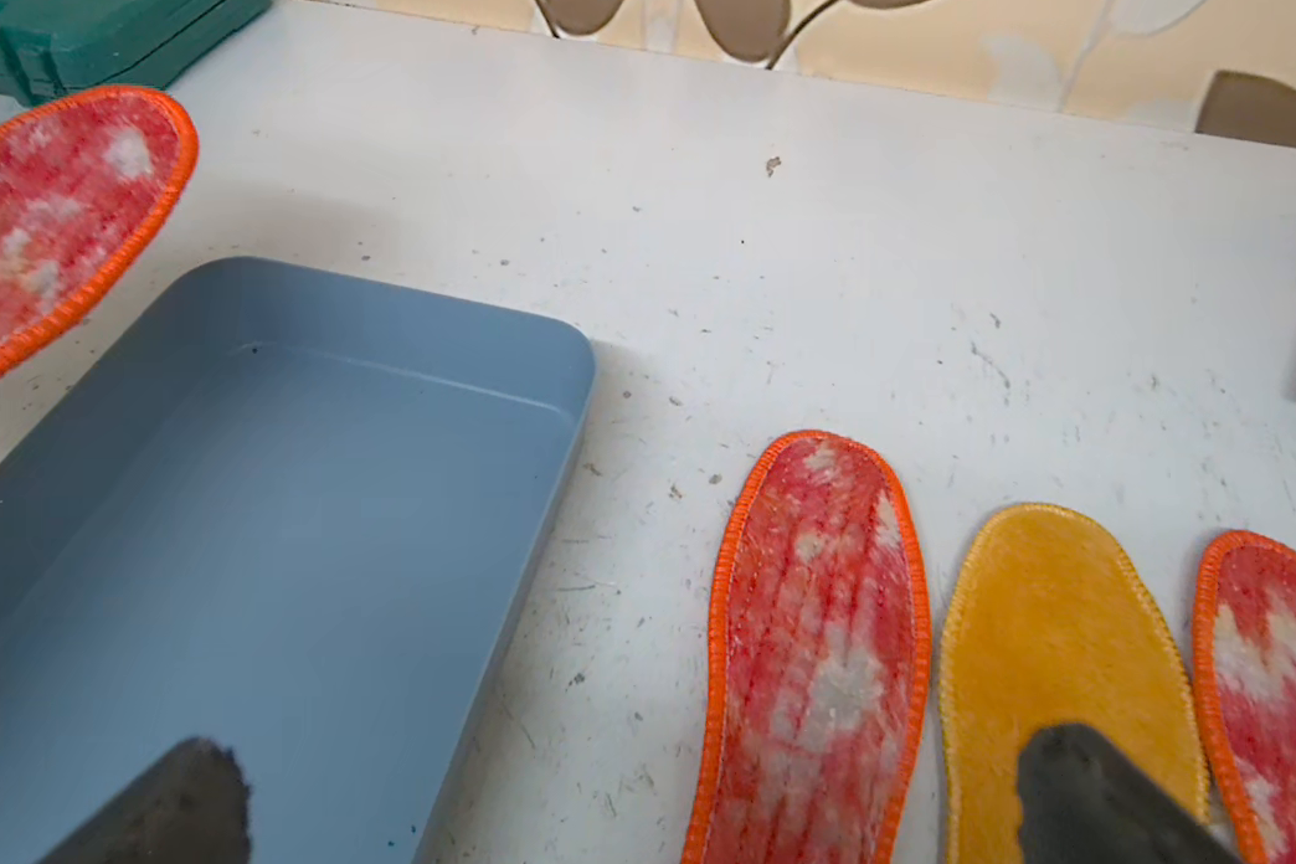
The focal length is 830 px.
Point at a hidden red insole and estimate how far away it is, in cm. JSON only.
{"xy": [818, 616], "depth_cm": 29.1}
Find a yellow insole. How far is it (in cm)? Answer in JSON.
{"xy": [1059, 647], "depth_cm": 28.2}
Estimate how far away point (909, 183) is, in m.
0.489
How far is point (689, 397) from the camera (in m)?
0.369
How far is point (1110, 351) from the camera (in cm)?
38.8
